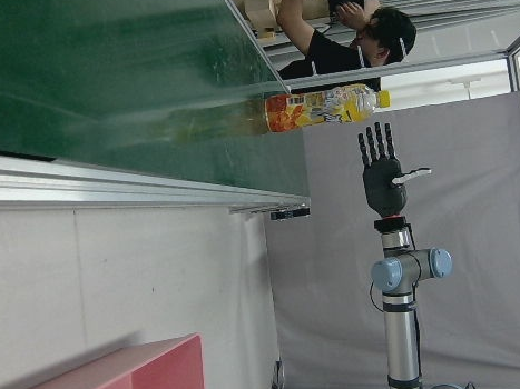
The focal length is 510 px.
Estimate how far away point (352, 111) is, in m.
0.984
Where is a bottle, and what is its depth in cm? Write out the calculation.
Location: (352, 102)
Edges: (325, 90), (330, 122)
Apparent size = sqrt((330 - 325)^2 + (122 - 90)^2) = 32 px
True size ≈ 6.1 cm
Distance from the camera = focal length * true size / apparent size = 510 * 6.1 / 32 = 97.2 cm
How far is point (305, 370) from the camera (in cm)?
174.0
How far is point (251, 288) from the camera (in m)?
1.471
